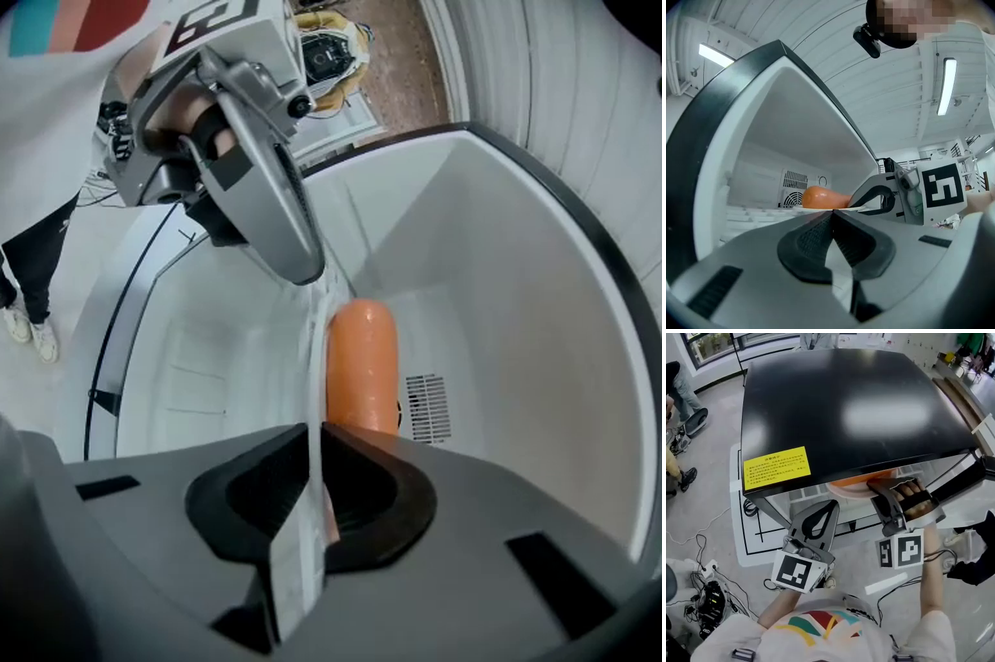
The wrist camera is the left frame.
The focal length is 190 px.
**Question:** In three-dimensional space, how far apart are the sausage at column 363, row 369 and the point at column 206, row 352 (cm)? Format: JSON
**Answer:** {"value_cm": 28}

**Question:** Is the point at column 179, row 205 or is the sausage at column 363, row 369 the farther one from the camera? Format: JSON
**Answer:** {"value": "point at column 179, row 205"}

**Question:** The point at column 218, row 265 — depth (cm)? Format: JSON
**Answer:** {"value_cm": 22}

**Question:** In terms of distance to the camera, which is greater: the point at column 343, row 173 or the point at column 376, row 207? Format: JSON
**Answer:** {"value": "point at column 376, row 207"}

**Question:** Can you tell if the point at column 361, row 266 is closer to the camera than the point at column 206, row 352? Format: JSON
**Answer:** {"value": true}

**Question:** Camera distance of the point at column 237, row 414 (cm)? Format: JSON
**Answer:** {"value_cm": 27}

